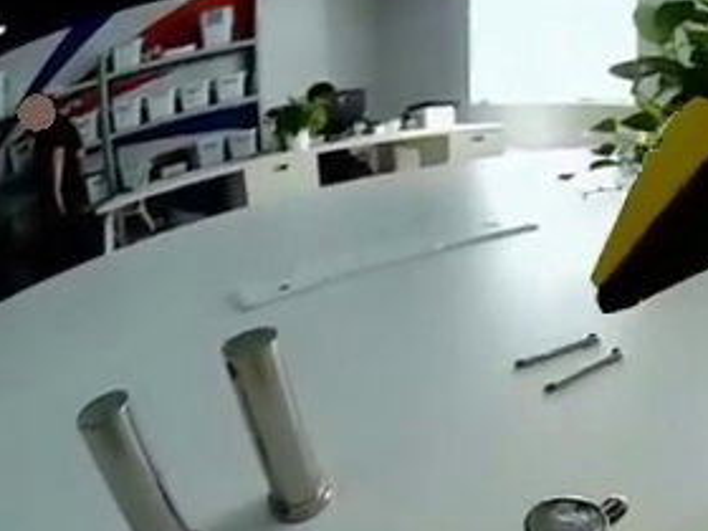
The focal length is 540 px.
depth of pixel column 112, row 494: 0.5 feet
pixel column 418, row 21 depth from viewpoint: 15.7 feet
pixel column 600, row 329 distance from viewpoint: 0.9 feet
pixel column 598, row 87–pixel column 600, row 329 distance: 10.7 feet
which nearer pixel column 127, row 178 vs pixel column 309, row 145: pixel column 309, row 145
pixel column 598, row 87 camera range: 9.9 feet
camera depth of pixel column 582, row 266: 1.2 feet
